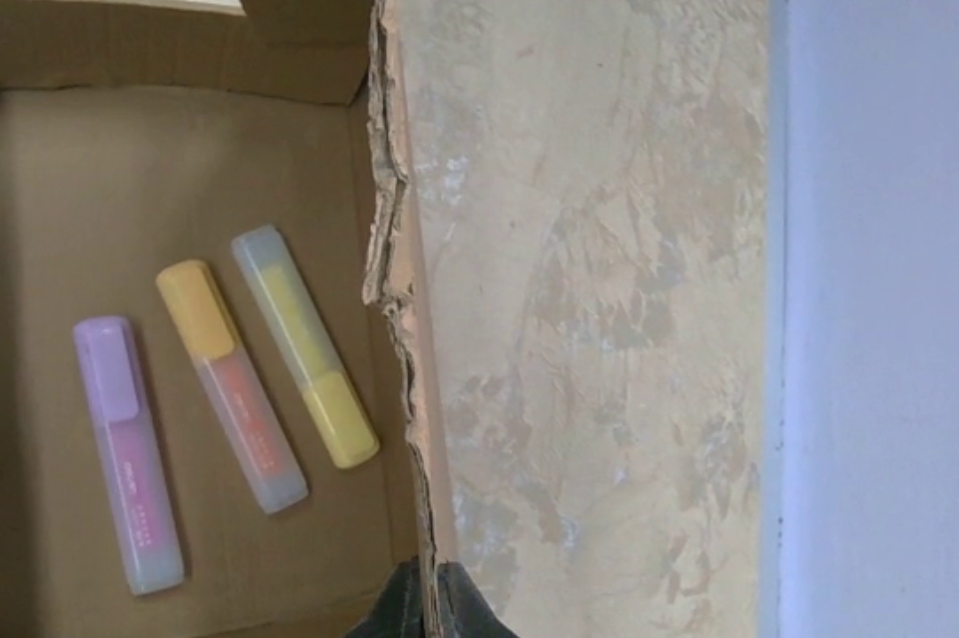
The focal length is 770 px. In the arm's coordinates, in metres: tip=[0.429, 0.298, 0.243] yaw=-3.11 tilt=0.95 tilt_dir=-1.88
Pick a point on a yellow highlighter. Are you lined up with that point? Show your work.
Yellow highlighter: pixel (263, 254)
Going straight down, the gripper lands at: (227, 495)
Error right in the picture ≈ 0.014 m
Error up in the picture ≈ 0.112 m
Picture right, in the arm's axes = (cos(yaw), sin(yaw)) = (cos(-3.11), sin(-3.11)) = (-1.000, -0.032)
Picture up, in the arm's axes = (-sin(yaw), cos(yaw)) = (0.032, -1.000)
Move = error right × picture right + error up × picture up = 0.014 × (-1.000, -0.032) + 0.112 × (0.032, -1.000) = (-0.010, -0.112) m
New position = tip + move = (0.429, 0.298) + (-0.010, -0.112) = (0.419, 0.186) m
Length of the move = √((-0.010)² + (-0.112)²) = 0.112 m
Lined up (within 0.02 m)? 0.112 ≥ 0.02, so no
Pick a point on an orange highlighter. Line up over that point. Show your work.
Orange highlighter: pixel (190, 293)
Going straight down, the gripper lands at: (227, 495)
Error right in the picture ≈ -0.019 m
Error up in the picture ≈ 0.090 m
Picture right, in the arm's axes = (cos(yaw), sin(yaw)) = (cos(-3.11), sin(-3.11)) = (-1.000, -0.032)
Picture up, in the arm's axes = (-sin(yaw), cos(yaw)) = (0.032, -1.000)
Move = error right × picture right + error up × picture up = -0.019 × (-1.000, -0.032) + 0.090 × (0.032, -1.000) = (0.022, -0.089) m
New position = tip + move = (0.429, 0.298) + (0.022, -0.089) = (0.451, 0.209) m
Length of the move = √(0.022² + (-0.089)²) = 0.092 m
Lined up before the move (within 0.02 m)? 0.092 ≥ 0.02, so no
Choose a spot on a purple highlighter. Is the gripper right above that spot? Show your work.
Purple highlighter: pixel (100, 334)
Going straight down, the gripper lands at: (227, 495)
Error right in the picture ≈ -0.056 m
Error up in the picture ≈ 0.070 m
Picture right, in the arm's axes = (cos(yaw), sin(yaw)) = (cos(-3.11), sin(-3.11)) = (-1.000, -0.032)
Picture up, in the arm's axes = (-sin(yaw), cos(yaw)) = (0.032, -1.000)
Move = error right × picture right + error up × picture up = -0.056 × (-1.000, -0.032) + 0.070 × (0.032, -1.000) = (0.058, -0.068) m
New position = tip + move = (0.429, 0.298) + (0.058, -0.068) = (0.487, 0.230) m
Length of the move = √(0.058² + (-0.068)²) = 0.089 m
Lined up (within 0.02 m)? 0.089 ≥ 0.02, so no
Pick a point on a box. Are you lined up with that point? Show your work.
Box: pixel (132, 126)
Going straight down, the gripper lands at: (227, 495)
Error right in the picture ≈ -0.045 m
Error up in the picture ≈ 0.167 m
Picture right, in the arm's axes = (cos(yaw), sin(yaw)) = (cos(-3.11), sin(-3.11)) = (-1.000, -0.032)
Picture up, in the arm's axes = (-sin(yaw), cos(yaw)) = (0.032, -1.000)
Move = error right × picture right + error up × picture up = -0.045 × (-1.000, -0.032) + 0.167 × (0.032, -1.000) = (0.050, -0.166) m
New position = tip + move = (0.429, 0.298) + (0.050, -0.166) = (0.479, 0.132) m
Length of the move = √(0.050² + (-0.166)²) = 0.173 m
Lined up (within 0.02 m)? 0.173 ≥ 0.02, so no
